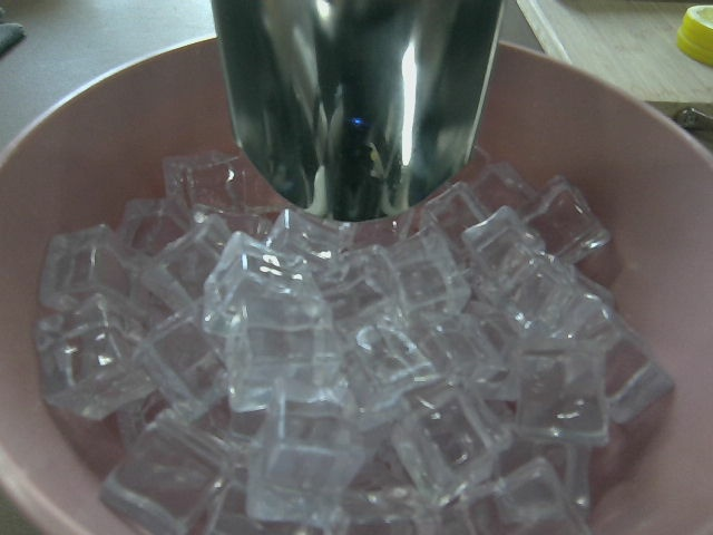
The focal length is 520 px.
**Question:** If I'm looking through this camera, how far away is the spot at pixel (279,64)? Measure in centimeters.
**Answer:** 11.0

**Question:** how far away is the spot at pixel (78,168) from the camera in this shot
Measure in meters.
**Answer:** 0.197

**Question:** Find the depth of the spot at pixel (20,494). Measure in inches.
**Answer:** 4.0

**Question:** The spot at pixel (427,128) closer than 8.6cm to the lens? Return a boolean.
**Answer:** False

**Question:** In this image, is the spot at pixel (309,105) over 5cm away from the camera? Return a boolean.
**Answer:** True

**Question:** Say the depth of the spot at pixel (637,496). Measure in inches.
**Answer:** 5.1

